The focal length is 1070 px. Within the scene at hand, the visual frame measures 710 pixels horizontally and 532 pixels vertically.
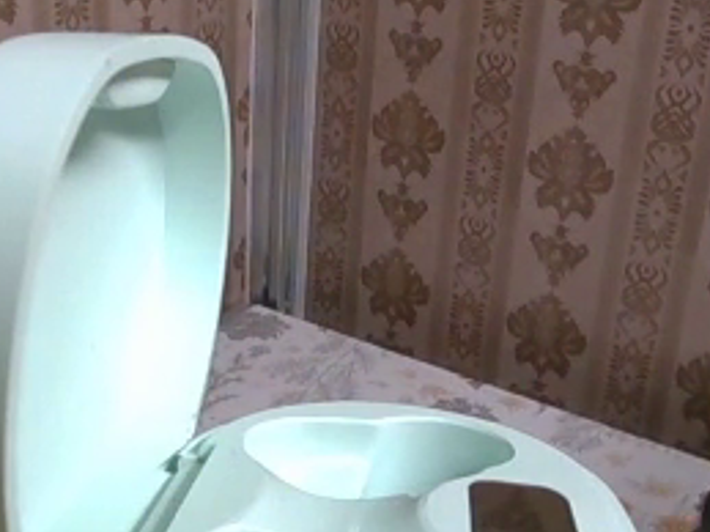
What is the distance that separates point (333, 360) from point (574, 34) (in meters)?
0.306

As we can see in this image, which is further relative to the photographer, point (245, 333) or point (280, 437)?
point (245, 333)

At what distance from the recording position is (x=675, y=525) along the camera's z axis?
2.191ft

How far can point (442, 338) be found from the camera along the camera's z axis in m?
0.913

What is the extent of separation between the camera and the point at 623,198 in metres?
0.783

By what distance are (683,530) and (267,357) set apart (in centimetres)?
33.6

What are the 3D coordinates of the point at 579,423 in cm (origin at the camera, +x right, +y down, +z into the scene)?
(16.2, 11.3, 77.0)

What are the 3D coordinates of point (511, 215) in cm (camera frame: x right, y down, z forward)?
(12.3, -4.0, 83.8)

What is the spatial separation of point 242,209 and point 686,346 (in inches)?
15.28

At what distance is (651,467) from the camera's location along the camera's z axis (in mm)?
727

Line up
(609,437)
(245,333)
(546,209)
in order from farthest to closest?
1. (245,333)
2. (546,209)
3. (609,437)

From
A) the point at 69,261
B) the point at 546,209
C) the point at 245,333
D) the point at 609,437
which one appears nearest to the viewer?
the point at 69,261

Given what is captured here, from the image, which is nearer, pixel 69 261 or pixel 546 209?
pixel 69 261

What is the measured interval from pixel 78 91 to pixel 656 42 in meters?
0.716

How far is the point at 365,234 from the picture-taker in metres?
0.924

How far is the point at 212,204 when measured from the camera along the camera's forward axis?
11.8 cm

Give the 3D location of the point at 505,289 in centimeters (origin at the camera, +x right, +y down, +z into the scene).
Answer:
(12.2, 1.9, 86.3)

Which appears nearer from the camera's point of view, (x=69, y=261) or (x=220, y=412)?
(x=69, y=261)

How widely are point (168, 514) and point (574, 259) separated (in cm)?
75.7

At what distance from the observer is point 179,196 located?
4.60 inches

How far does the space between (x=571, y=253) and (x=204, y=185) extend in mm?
727

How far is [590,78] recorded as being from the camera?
77.0 centimetres

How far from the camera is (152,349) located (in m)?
0.116
